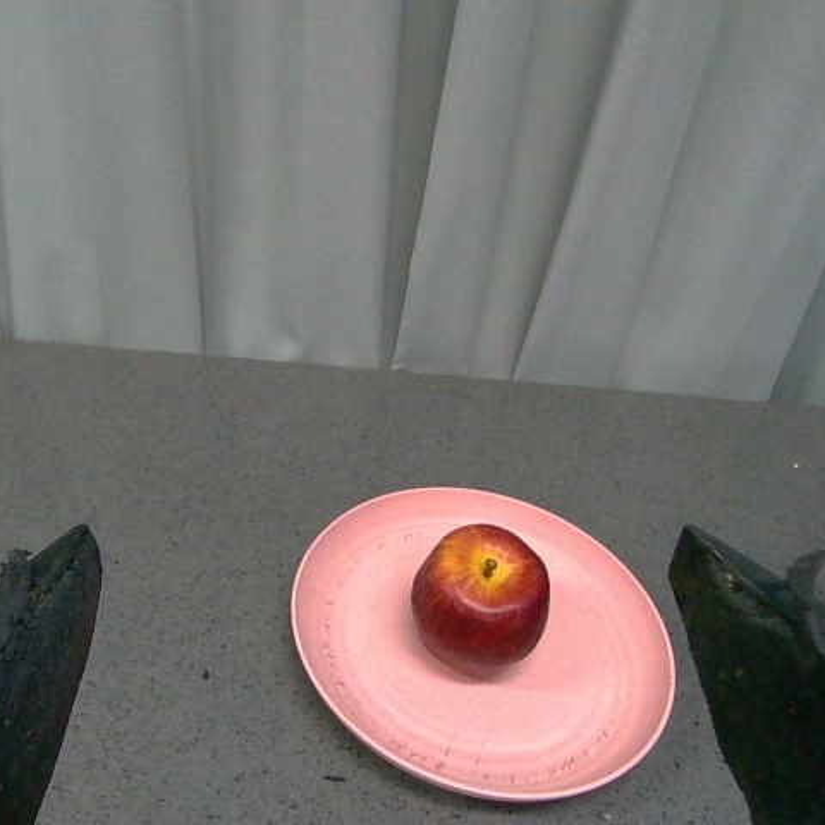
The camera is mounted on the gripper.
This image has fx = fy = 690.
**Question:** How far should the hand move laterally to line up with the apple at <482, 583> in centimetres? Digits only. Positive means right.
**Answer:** +8.2

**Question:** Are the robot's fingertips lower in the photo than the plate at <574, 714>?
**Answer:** no

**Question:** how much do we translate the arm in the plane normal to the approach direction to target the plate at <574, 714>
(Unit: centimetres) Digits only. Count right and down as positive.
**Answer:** +13.9, +27.2

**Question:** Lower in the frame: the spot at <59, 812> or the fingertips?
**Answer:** the spot at <59, 812>

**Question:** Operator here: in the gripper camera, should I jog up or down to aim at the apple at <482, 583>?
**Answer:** down

